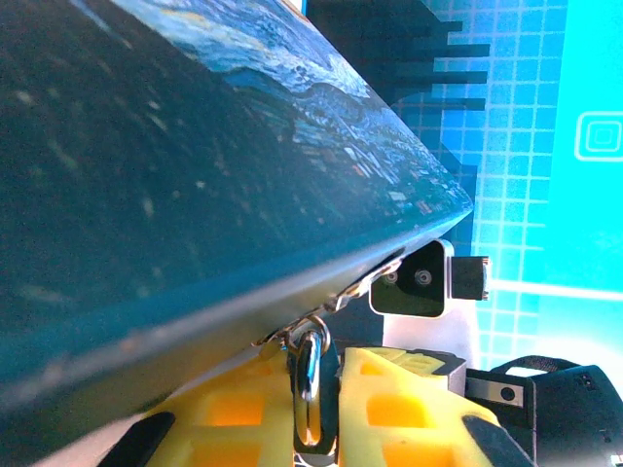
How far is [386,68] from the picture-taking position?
64.3 centimetres

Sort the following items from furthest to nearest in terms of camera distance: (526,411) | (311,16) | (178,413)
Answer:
(311,16), (526,411), (178,413)

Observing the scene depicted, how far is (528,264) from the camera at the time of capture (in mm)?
608

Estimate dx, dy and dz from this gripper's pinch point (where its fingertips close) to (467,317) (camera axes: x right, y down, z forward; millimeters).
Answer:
(84, 12, 114)

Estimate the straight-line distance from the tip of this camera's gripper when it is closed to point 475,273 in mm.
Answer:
136

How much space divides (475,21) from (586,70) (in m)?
0.186

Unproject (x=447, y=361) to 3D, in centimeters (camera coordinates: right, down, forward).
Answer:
(6.0, 5.7, 16.7)

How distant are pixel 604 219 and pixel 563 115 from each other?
0.174 m

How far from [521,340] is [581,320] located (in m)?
0.095

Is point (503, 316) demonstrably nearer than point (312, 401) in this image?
No

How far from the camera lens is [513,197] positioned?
61.0 centimetres

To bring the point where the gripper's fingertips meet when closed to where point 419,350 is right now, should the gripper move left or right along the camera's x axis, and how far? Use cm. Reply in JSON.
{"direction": "right", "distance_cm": 5.4}

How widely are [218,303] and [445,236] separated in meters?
0.636

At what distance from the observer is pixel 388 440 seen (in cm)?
5.7

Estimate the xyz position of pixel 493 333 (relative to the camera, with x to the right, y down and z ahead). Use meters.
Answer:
(0.301, 0.166, 0.624)

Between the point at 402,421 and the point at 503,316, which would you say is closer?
the point at 402,421

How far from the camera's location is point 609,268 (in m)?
0.583

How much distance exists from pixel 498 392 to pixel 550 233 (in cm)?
52.0

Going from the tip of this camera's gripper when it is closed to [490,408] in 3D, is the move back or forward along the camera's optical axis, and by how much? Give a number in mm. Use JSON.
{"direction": "forward", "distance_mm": 83}

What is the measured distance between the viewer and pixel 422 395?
0.068 m

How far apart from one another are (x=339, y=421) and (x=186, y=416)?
0.082ft

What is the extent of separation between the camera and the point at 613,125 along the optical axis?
0.574m

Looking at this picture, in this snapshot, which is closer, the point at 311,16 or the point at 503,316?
the point at 503,316

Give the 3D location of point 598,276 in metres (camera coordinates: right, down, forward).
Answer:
(0.449, 0.069, 0.587)

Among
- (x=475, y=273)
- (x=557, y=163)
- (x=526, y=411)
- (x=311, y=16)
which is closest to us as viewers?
(x=526, y=411)

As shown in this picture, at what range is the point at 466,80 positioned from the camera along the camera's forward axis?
61.7cm

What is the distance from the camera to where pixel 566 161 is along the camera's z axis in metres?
0.591
